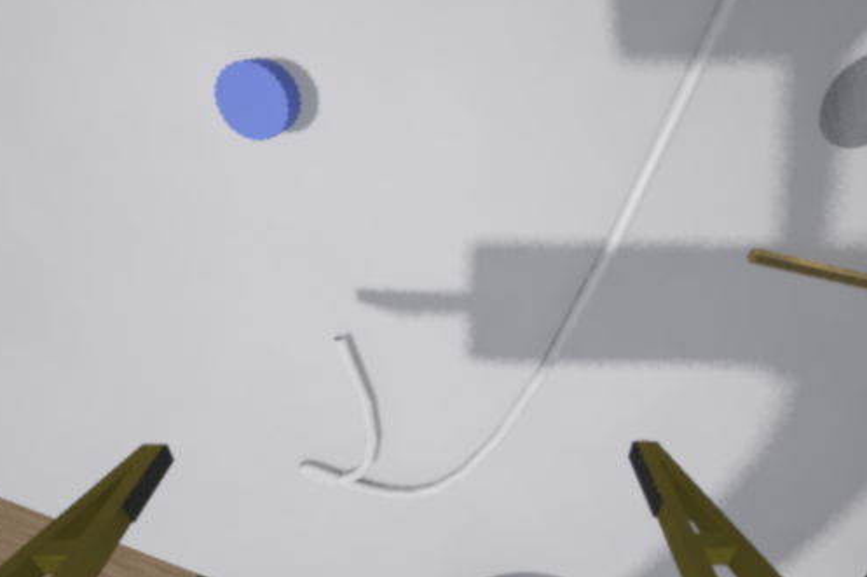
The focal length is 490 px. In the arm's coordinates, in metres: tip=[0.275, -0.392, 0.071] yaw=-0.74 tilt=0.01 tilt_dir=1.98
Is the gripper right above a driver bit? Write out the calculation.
Driver bit: pixel (848, 278)
Spot straight below the gripper: (422, 290)
Offset right in the picture ≈ 0.144 m
Offset up in the picture ≈ 0.008 m
Picture right, in the arm's axes = (cos(yaw), sin(yaw)) = (cos(-0.74), sin(-0.74)) = (0.738, -0.674)
Picture up, in the arm's axes = (-sin(yaw), cos(yaw)) = (0.674, 0.738)
Move = offset right × picture right + offset up × picture up = 0.144 × (0.738, -0.674) + 0.008 × (0.674, 0.738) = (0.112, -0.091) m
Target = tip + move = (0.275, -0.392) + (0.112, -0.091) = (0.387, -0.483) m
Length of the move = √(0.112² + (-0.091)²) = 0.144 m
Lined up (within 0.02 m)? 0.144 ≥ 0.02, so no
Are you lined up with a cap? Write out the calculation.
Cap: pixel (257, 98)
Spot straight below the gripper: (422, 290)
Offset right in the picture ≈ -0.040 m
Offset up in the picture ≈ 0.060 m
Picture right, in the arm's axes = (cos(yaw), sin(yaw)) = (cos(-0.74), sin(-0.74)) = (0.738, -0.674)
Picture up, in the arm's axes = (-sin(yaw), cos(yaw)) = (0.674, 0.738)
Move = offset right × picture right + offset up × picture up = -0.040 × (0.738, -0.674) + 0.060 × (0.674, 0.738) = (0.011, 0.071) m
Target = tip + move = (0.275, -0.392) + (0.011, 0.071) = (0.286, -0.321) m
Length of the move = √(0.011² + 0.071²) = 0.072 m
Lined up (within 0.02 m)? 0.072 ≥ 0.02, so no
